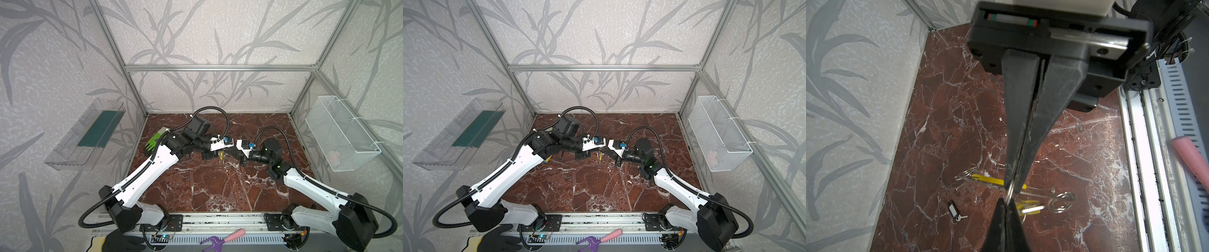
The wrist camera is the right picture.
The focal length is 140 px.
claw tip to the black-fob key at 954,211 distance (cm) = 37.5
